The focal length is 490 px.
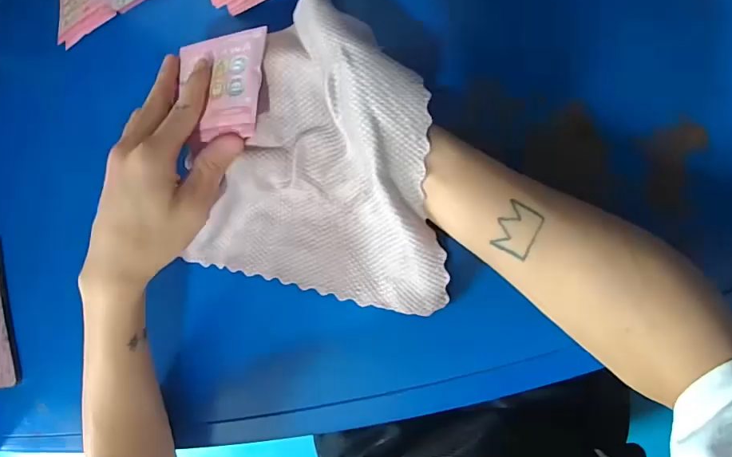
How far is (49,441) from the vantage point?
41.3cm

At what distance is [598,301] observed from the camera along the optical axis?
241 millimetres

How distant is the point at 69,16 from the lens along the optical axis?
0.41 meters

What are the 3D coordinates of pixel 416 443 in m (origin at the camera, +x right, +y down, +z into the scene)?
(0.059, 0.238, 0.508)

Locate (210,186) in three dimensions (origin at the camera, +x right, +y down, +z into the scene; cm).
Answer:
(-9.7, -2.6, 29.6)

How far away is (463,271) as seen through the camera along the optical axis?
304 mm

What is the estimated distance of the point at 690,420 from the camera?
20.3cm

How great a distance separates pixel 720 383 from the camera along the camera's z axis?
19.4 centimetres

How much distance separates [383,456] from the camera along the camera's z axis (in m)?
0.52

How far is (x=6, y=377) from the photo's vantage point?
40.7cm

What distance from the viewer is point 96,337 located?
11.19 inches

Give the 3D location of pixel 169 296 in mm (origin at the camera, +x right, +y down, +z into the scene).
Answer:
(-157, 55, 368)

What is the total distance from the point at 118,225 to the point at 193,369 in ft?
0.50
